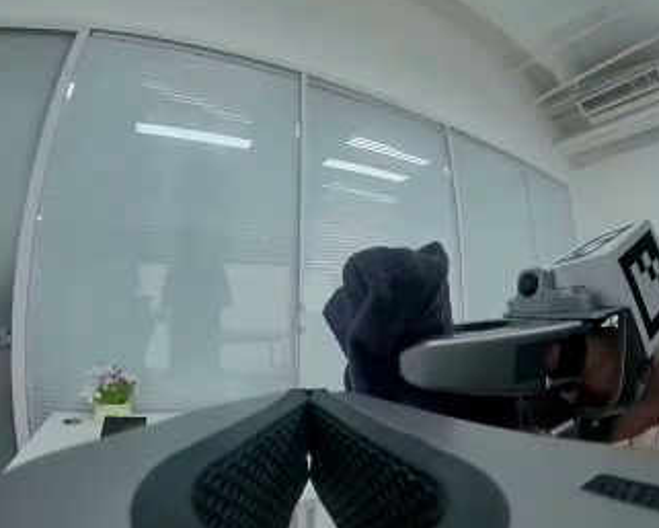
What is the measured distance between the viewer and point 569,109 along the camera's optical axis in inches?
98.20

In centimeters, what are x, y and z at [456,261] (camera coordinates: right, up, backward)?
(73.7, 0.6, -174.2)

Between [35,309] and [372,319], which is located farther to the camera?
[35,309]

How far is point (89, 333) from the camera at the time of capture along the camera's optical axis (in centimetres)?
93.2

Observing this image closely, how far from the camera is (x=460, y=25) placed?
206.6cm

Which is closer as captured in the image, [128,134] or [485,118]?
[128,134]

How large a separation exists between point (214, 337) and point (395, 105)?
1560 millimetres

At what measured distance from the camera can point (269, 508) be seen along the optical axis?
0.080 meters

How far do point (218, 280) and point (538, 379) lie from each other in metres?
1.156

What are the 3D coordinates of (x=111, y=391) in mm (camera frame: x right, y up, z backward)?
(-701, -432, -849)

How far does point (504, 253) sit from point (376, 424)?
222.0cm

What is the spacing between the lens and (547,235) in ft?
7.535

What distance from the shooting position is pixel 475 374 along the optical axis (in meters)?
0.137

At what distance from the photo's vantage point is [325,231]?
1.374 metres

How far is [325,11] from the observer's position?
1.521 meters

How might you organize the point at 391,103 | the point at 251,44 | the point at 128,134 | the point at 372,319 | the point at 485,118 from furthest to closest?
the point at 485,118 → the point at 391,103 → the point at 251,44 → the point at 128,134 → the point at 372,319

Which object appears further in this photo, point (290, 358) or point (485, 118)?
point (485, 118)

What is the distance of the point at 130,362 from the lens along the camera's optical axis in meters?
0.989

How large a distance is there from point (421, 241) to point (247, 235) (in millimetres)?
925

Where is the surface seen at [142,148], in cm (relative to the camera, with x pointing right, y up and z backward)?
(-74.4, 45.3, -105.8)

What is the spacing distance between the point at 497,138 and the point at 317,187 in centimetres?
164.2

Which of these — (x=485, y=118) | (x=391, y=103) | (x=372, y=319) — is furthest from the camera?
(x=485, y=118)

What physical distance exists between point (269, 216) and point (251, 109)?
511 millimetres
